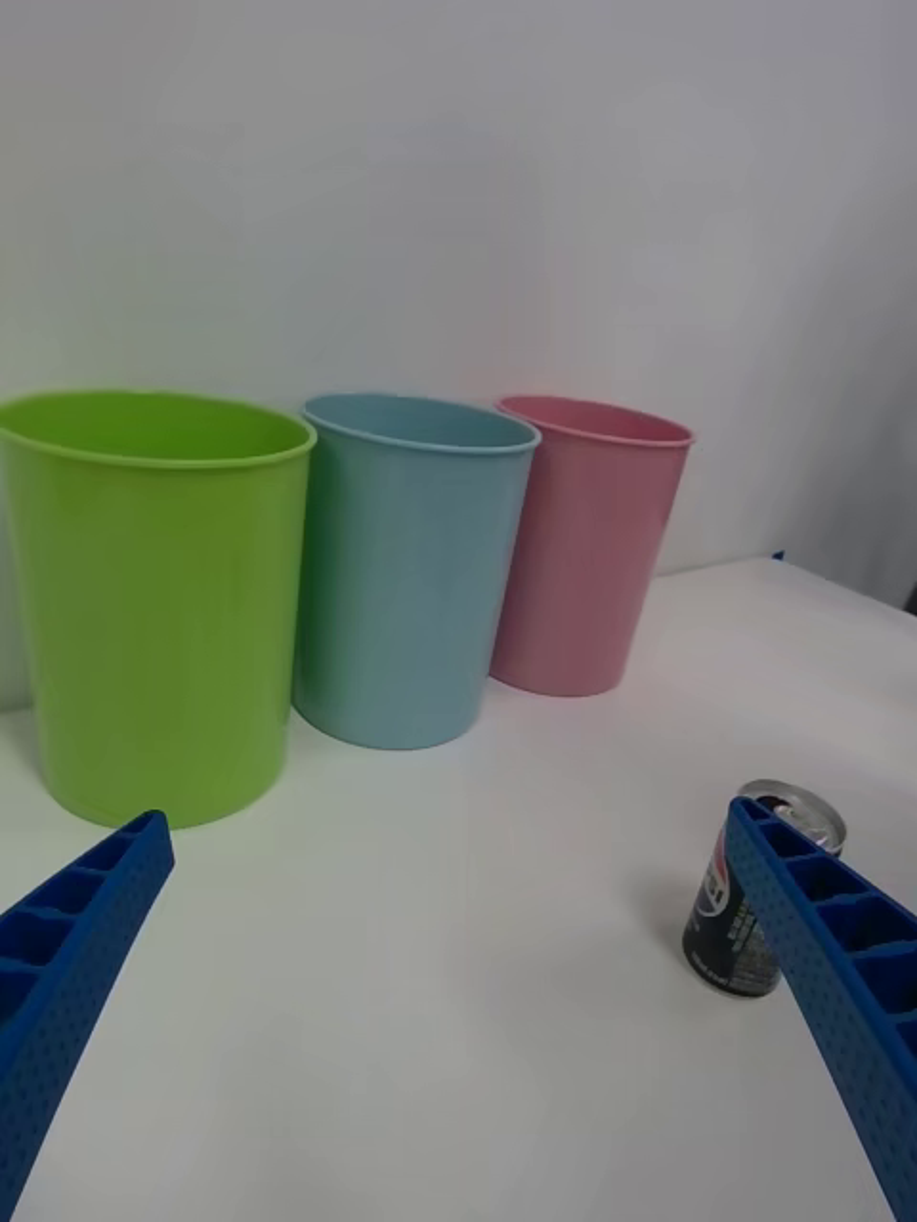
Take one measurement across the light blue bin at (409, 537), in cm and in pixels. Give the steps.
True size ≈ 26.5 cm
Opposite edges: (388, 746), (424, 399)
Apparent size = √((424 − 388)² + (746 − 399)²) = 349 px
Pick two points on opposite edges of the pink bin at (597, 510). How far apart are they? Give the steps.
True size ≈ 25.5 cm
Opposite edges: (588, 693), (596, 403)
Apparent size = √((596 − 588)² + (693 − 403)²) = 290 px
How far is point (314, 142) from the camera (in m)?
0.489
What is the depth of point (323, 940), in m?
0.383
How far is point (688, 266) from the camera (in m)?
0.741
